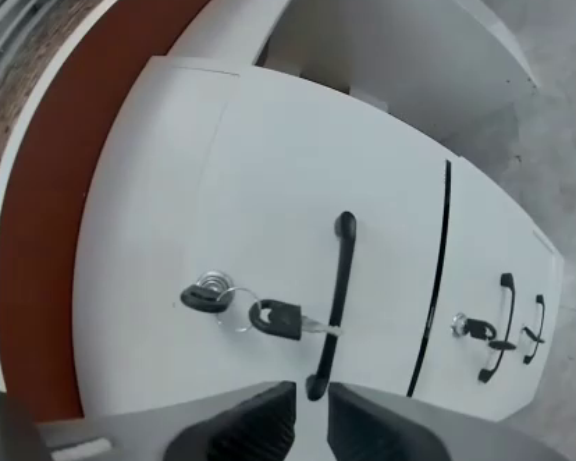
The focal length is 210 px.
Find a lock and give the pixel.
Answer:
(208, 295)

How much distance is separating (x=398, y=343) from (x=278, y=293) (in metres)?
0.105

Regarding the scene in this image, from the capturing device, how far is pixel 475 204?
0.584ft

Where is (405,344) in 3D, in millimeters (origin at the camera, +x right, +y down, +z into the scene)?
(95, 88, 136)

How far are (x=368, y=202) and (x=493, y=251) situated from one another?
16.9cm

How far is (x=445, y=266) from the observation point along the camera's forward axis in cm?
16.0

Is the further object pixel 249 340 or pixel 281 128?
pixel 281 128

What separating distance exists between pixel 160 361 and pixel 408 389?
19.7cm

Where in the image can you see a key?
[277,321]

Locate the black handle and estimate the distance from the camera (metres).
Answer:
(338, 287), 0.135 metres

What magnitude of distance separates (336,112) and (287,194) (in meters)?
0.088

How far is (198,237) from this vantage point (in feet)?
0.432

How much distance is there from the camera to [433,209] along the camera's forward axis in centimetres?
16.6

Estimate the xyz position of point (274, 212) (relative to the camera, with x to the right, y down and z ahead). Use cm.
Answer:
(-0.9, -1.2, 14.4)

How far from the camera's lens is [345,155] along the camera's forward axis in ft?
0.534

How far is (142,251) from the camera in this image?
0.401 feet

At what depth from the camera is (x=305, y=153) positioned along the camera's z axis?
0.157 m

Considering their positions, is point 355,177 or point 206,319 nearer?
point 206,319

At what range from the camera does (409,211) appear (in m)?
0.162

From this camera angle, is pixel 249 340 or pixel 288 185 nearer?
pixel 249 340

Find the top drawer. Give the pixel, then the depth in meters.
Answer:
(212, 190), 0.139 meters
